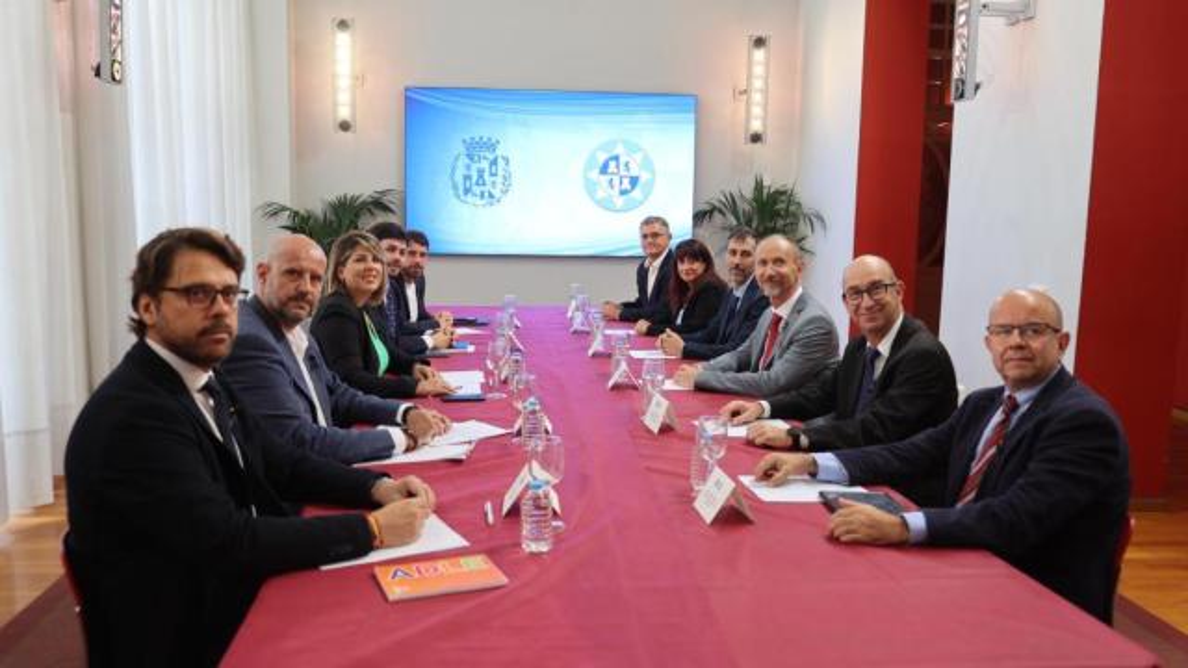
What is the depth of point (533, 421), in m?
2.58
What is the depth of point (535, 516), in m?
1.89
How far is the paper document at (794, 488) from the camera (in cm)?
237.1
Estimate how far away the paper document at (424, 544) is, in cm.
191.4
